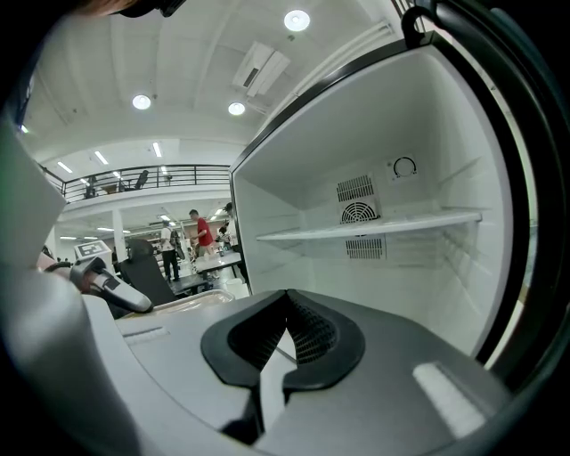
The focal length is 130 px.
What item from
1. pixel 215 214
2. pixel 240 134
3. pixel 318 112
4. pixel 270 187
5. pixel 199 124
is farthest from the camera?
pixel 215 214

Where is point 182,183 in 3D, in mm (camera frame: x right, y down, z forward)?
(-3474, -1456, 3734)

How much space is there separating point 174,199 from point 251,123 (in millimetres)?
3951

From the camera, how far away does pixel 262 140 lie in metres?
0.194

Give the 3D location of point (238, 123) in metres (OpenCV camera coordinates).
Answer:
(-1.786, -3.848, 4.146)

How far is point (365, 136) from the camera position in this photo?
0.180 m

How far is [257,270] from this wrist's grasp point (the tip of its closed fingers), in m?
0.208

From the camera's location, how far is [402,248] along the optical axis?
9.19 inches

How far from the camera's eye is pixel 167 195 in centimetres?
357.8

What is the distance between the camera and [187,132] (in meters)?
3.349

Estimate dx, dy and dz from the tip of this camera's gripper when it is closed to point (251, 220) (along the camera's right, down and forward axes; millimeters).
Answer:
(-72, -67, 196)

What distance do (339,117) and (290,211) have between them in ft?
0.900

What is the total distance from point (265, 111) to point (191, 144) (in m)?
2.766

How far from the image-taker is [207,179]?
4160 mm

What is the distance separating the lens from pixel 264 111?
3638 mm

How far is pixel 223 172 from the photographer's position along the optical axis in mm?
4595

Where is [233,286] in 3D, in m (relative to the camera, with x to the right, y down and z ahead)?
(-0.240, 0.274, 0.565)

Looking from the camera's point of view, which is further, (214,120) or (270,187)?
(214,120)

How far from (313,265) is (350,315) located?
0.356m

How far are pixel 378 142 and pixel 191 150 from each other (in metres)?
5.503

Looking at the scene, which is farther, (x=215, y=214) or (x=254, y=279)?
(x=215, y=214)

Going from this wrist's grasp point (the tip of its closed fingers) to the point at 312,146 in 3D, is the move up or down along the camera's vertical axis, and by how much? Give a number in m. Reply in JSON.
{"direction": "up", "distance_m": 0.189}

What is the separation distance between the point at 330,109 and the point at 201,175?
5.210 meters

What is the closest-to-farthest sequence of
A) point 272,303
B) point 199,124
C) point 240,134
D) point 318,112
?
point 272,303, point 318,112, point 199,124, point 240,134

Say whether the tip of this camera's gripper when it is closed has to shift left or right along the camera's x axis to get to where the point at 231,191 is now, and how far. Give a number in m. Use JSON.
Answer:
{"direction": "left", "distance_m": 0.121}

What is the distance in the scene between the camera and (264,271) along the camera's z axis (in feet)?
1.020
